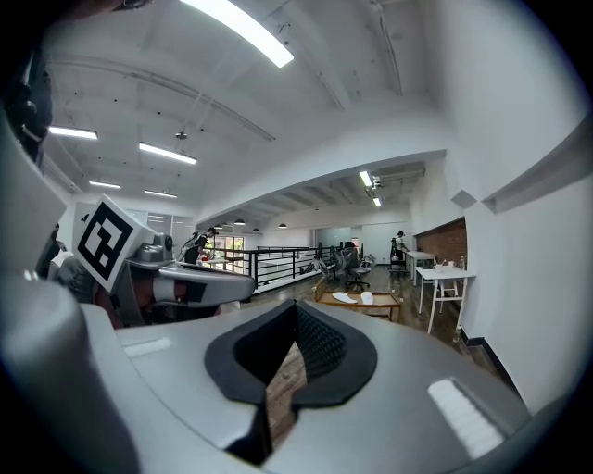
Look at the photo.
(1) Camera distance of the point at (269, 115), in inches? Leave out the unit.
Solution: 84.1
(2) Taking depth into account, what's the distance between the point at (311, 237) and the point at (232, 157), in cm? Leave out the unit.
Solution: 378.1
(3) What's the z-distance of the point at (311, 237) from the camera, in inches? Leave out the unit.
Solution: 206.3
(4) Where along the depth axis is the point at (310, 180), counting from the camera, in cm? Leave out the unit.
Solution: 207.1
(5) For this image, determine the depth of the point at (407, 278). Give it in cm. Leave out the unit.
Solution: 355.1
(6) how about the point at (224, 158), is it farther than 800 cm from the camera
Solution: No.
